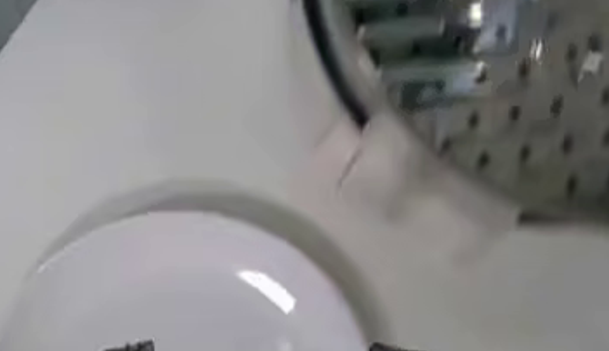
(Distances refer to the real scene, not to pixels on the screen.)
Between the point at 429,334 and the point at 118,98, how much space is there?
323 mm

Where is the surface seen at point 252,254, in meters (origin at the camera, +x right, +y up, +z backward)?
(-0.042, -0.063, -0.445)

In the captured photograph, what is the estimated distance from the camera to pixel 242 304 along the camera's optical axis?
0.453m

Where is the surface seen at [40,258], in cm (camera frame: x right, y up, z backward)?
(-21.7, -6.7, -44.1)

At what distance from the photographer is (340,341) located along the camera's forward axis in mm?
454

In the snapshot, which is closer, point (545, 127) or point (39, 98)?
point (545, 127)

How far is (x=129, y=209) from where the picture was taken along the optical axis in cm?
45.3

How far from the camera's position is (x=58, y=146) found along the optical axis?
447 millimetres

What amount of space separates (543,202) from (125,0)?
344mm

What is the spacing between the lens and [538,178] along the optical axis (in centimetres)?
34.4

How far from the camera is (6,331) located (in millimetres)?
417

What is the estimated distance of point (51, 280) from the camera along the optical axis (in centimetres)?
42.3

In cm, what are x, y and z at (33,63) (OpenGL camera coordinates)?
(-22.1, 9.2, -44.8)

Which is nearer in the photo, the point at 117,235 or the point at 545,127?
the point at 545,127

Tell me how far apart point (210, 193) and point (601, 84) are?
0.912 feet

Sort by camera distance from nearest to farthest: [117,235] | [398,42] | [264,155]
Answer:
[398,42], [117,235], [264,155]

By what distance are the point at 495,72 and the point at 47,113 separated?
334 mm

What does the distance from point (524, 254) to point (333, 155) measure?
7.11 inches

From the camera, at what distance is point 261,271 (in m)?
0.448

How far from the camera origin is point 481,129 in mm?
342

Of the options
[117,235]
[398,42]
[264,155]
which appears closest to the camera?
[398,42]

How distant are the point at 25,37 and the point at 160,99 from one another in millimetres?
121
